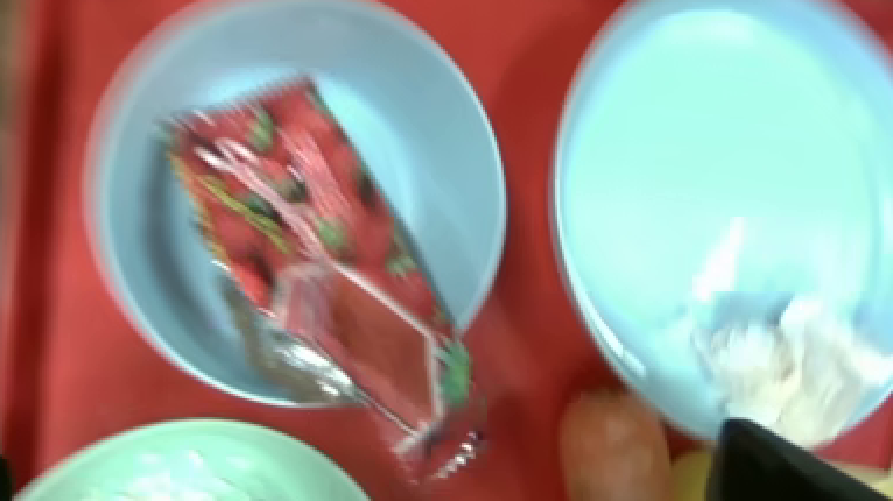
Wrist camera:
**Question:** How far should the end effector advance along its axis to be level with the red strawberry snack wrapper in inches?
**Answer:** 5.3 in

**Question:** Left or right: which way must the jaws travel to line up with the carrot?
**Answer:** right

**Question:** In which direction and by how much should the end effector translate sideways to align with the pale blue bowl @ (742,110) in inches?
**Answer:** right: 6.3 in

**Question:** How far is it, along the gripper's heading, from the fingertips to the carrot in inches?
**Answer:** 4.6 in

**Question:** Distance from the jaw tips to the pale blue bowl @ (742,110) along the approach axis in inches?
**Answer:** 8.9 in

